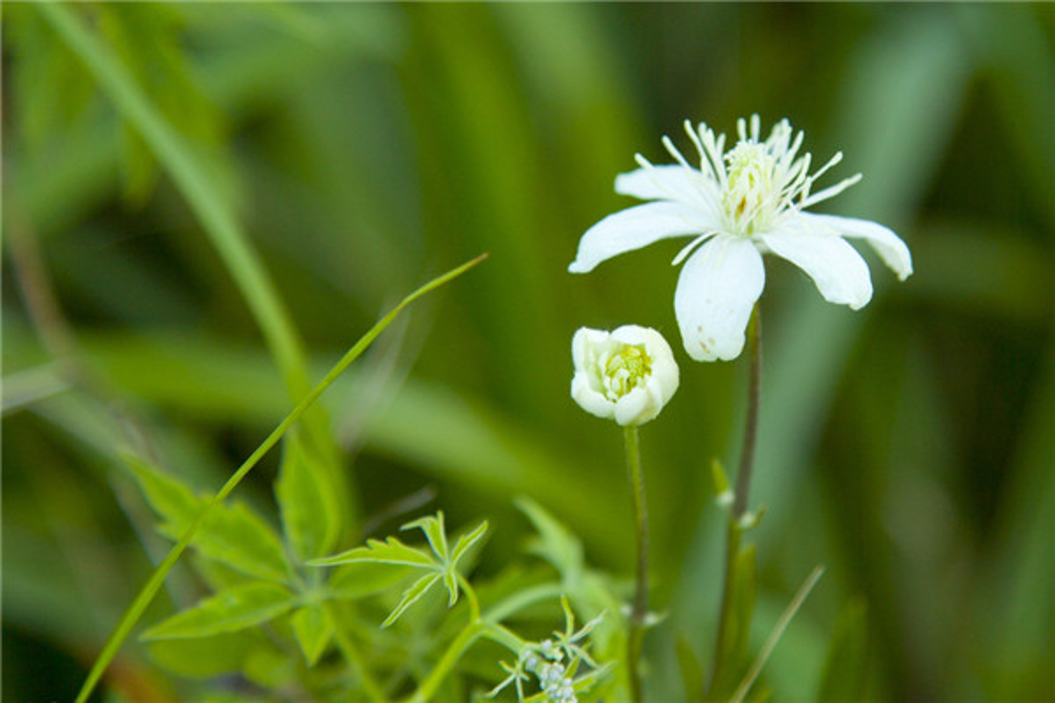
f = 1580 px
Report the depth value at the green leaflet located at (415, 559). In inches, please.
Estimated at 7 inches.
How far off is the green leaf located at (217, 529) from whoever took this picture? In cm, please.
Approximately 20 centimetres.
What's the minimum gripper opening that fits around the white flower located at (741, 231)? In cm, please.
Best guess: 4 centimetres.
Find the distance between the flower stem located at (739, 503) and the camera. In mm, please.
The camera is 196 millimetres from the flower stem located at (739, 503).
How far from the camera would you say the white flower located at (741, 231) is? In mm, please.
197 millimetres or so.
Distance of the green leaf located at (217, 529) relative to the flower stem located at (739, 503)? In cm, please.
Looks like 6 centimetres.
